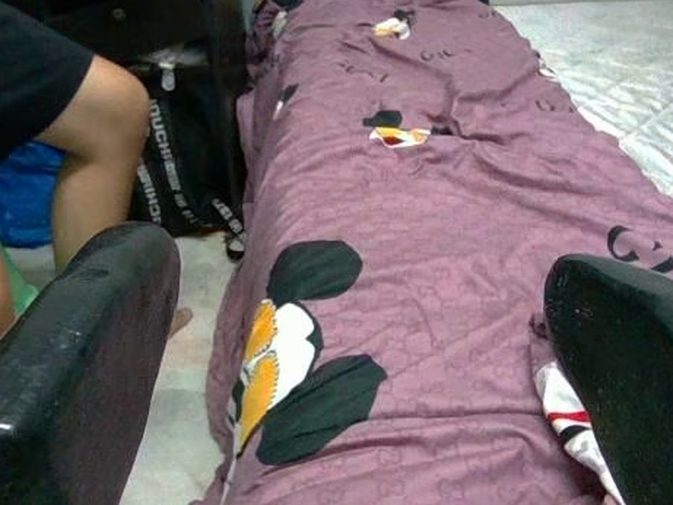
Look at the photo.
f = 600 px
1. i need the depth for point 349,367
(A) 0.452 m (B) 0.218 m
(A) 0.452 m
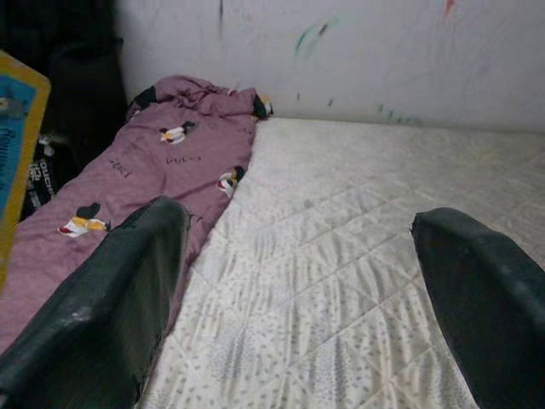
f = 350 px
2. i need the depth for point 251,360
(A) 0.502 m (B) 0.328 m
(A) 0.502 m
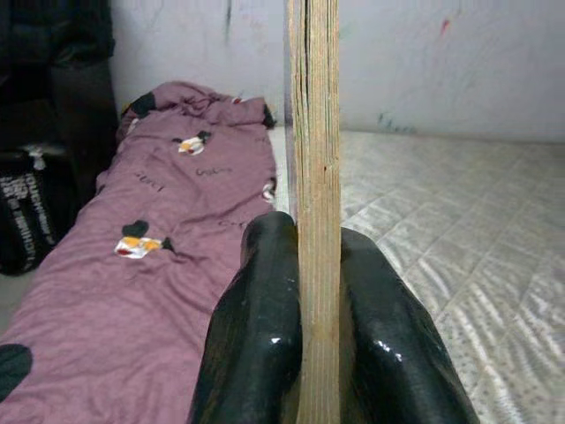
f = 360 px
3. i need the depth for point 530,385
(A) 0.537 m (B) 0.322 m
(A) 0.537 m
